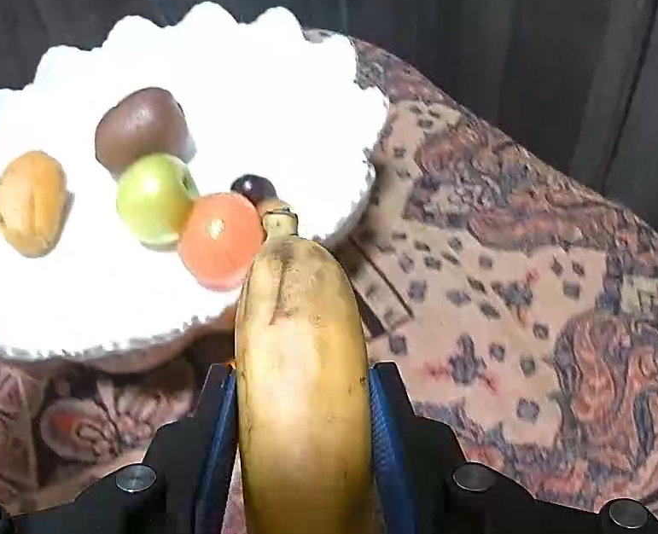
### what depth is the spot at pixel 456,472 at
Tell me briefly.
Depth: 7.8 cm.

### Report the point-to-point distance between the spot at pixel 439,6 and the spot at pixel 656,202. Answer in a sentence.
I'd say 25.6 cm.

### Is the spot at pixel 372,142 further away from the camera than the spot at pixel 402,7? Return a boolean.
False

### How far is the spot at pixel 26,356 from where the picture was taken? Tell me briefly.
18.7 cm from the camera.

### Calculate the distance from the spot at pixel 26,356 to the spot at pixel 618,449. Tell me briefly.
About 25.8 cm, straight-line.

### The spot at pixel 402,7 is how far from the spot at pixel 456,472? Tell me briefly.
50.0 cm or so.

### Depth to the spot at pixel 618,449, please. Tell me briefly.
Looks like 20.2 cm.

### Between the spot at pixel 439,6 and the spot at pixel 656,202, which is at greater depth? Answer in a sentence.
The spot at pixel 439,6 is the more distant one.

